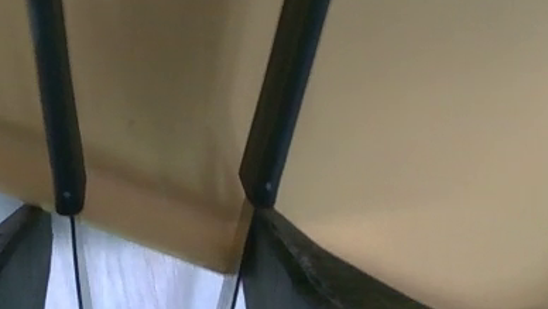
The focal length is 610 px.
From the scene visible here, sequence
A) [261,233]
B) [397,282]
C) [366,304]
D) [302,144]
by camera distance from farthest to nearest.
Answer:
[397,282] → [302,144] → [261,233] → [366,304]

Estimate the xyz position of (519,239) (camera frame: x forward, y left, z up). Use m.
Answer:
(0.185, -0.066, -0.023)

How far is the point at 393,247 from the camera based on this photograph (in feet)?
0.573

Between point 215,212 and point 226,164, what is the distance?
1.3cm

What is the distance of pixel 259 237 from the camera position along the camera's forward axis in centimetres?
12.8

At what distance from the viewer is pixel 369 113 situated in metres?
0.160

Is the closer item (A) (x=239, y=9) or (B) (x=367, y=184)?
(A) (x=239, y=9)

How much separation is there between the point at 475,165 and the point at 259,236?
7.3cm

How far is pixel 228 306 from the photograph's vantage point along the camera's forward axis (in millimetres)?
168

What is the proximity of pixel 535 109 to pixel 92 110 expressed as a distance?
114 millimetres

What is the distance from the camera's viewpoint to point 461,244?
180 millimetres

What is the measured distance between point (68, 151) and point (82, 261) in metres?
0.037

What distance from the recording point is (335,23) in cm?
15.0

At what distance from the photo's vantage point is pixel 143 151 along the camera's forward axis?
0.480 feet

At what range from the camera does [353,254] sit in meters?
0.172

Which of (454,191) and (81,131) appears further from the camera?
(454,191)

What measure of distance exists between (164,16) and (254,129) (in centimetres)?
3.4

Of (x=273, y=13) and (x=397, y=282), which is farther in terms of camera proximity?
(x=397, y=282)

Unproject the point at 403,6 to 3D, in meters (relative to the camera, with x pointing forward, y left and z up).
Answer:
(0.154, -0.030, 0.036)

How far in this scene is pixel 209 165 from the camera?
0.152 meters

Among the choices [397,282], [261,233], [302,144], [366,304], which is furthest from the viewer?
[397,282]

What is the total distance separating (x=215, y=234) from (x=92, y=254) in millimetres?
32

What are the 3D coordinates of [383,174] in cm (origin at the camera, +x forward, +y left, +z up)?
(16.7, -2.7, -0.5)
